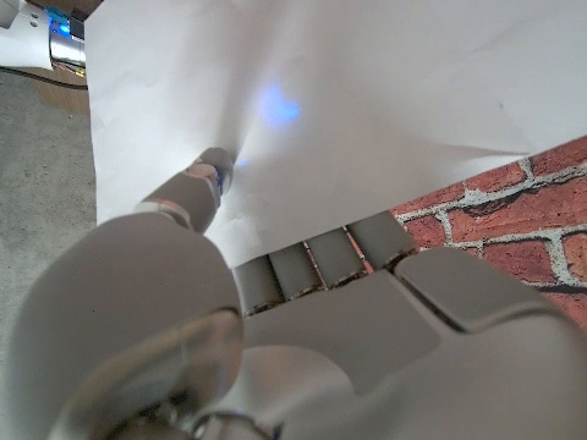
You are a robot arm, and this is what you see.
Depth reading at the spot at column 48, row 97 (centimetres)? Just the number. -> 74.3
What is the distance between the camera and the spot at column 380, row 83 (centimetres)? Just the number. -> 12.0
camera to the spot at column 40, row 188 distance pls
Give it in centimetres. Just the number. -> 72.5
From this vantage point, how far off is the spot at column 29, row 169 (centimetres)? Just the number. -> 71.0
depth of the spot at column 1, row 109
Give it in centimetres. Just the number. -> 67.6
